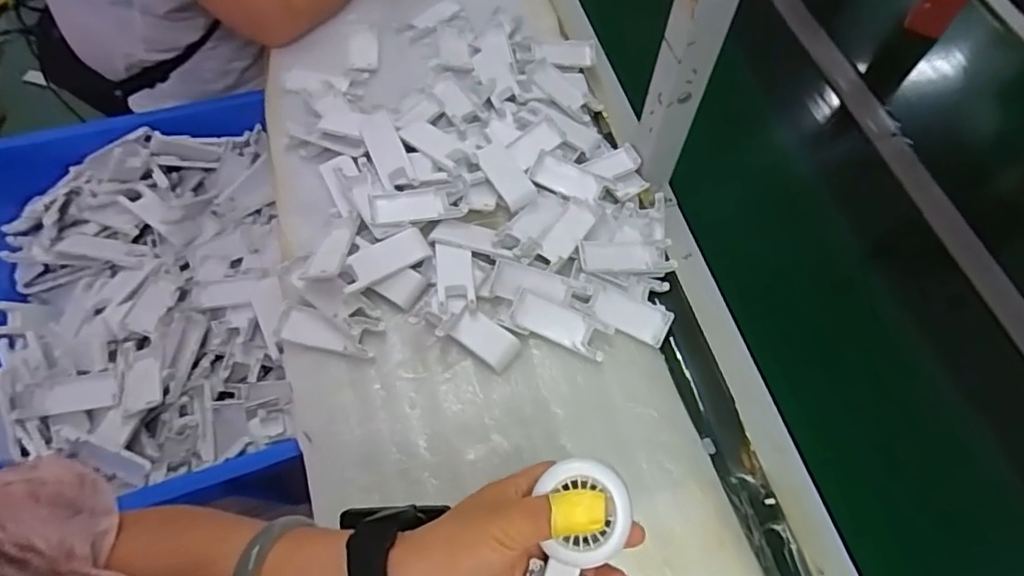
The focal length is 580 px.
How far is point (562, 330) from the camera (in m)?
0.59
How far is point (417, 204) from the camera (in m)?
0.62
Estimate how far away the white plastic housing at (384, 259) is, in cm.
59.8
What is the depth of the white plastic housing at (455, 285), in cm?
59.6
